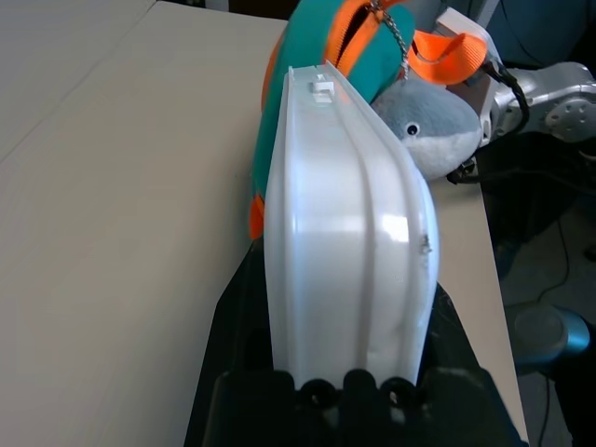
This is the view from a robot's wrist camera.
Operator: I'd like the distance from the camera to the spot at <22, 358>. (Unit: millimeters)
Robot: Its depth is about 295 millimeters.
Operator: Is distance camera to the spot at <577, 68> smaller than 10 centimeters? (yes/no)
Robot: no
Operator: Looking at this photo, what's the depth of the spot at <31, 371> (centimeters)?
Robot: I'd say 29.1 centimeters.
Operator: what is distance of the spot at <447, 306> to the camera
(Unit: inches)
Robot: About 3.2 inches from the camera.
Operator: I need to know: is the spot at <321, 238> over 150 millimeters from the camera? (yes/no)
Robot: no
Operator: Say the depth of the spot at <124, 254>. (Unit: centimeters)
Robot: 36.4 centimeters or so.
